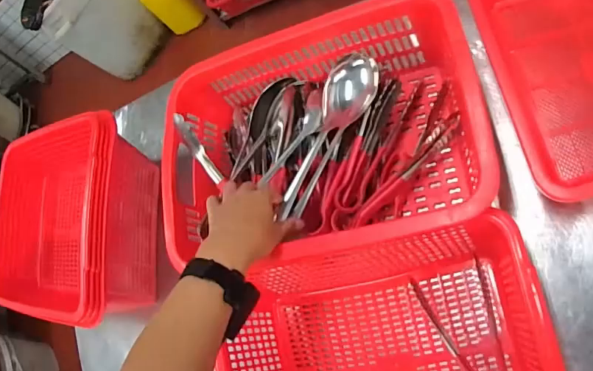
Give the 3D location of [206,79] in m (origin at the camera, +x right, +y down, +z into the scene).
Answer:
(-0.150, -0.157, 0.699)

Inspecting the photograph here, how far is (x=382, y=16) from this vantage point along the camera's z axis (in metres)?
0.58

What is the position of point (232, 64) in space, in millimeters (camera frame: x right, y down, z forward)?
(-107, -178, 682)

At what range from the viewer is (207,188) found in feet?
2.29

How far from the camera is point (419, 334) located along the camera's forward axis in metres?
0.59

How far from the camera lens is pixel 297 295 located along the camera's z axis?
0.69 metres

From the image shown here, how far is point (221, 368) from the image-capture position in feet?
1.93

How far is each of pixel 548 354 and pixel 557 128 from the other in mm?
330

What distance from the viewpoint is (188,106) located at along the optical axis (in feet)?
2.47

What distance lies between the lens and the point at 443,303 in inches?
23.01

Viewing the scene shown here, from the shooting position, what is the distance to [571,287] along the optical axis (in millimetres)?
505

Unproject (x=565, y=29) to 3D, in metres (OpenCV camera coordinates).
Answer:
(0.405, -0.244, 0.579)

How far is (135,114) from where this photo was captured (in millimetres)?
954
